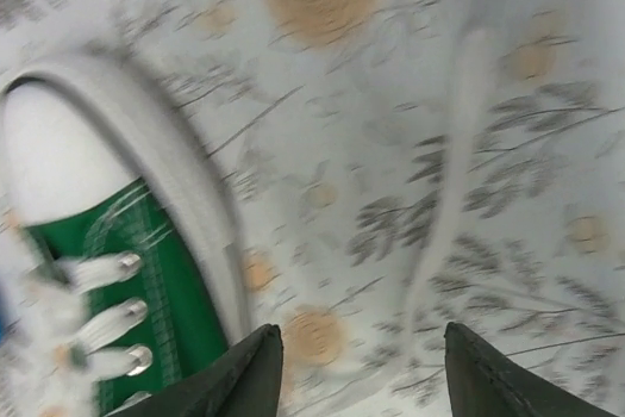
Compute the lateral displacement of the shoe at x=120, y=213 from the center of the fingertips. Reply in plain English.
Something like 8.7cm left.
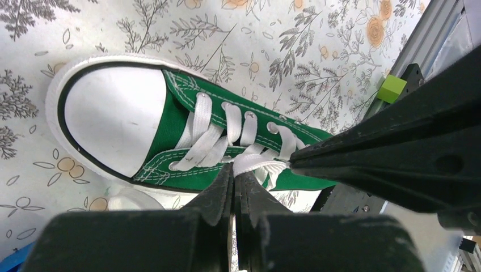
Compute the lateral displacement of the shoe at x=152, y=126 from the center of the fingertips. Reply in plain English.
Something like 5.1cm left.
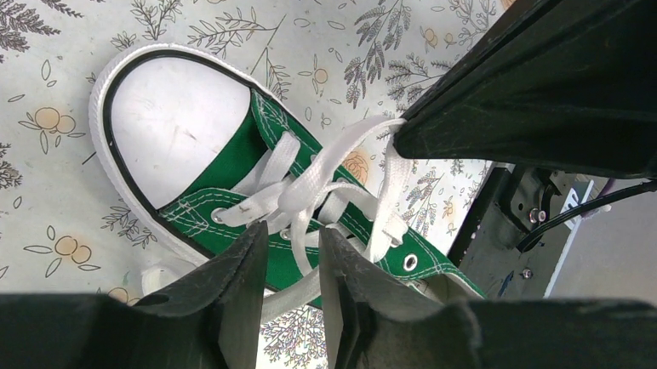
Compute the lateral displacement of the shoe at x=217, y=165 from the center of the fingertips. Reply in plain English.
Something like 3.3cm left.
